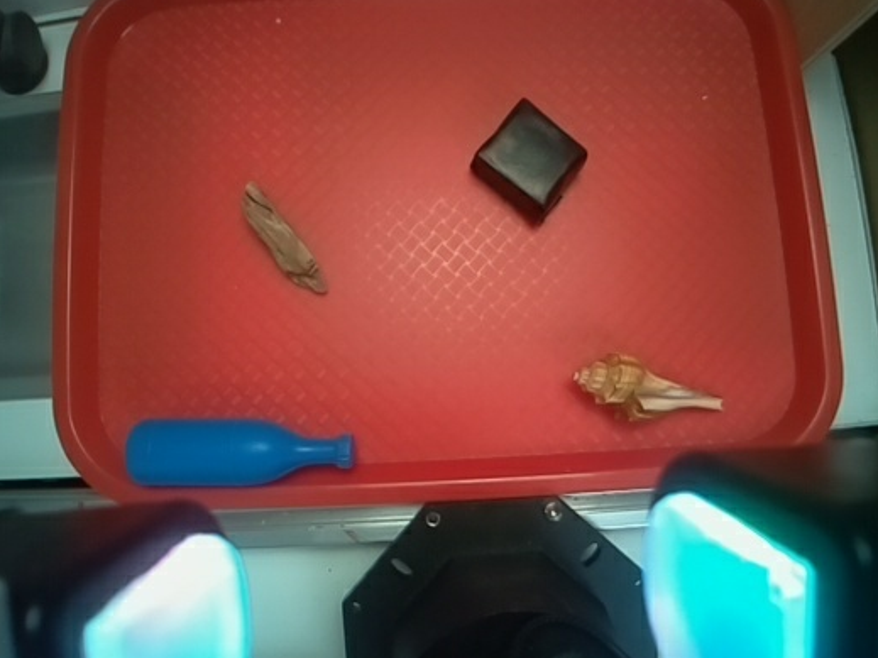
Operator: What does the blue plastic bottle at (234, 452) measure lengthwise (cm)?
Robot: About 11.7 centimetres
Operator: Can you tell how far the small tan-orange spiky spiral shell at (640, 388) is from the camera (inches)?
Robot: About 11.5 inches
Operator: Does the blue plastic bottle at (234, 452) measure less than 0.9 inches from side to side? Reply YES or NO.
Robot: NO
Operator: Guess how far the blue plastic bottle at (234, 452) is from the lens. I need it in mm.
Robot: About 276 millimetres
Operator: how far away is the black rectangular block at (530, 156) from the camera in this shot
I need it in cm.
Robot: About 29.8 centimetres
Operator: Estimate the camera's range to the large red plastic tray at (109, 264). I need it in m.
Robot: About 0.307 metres
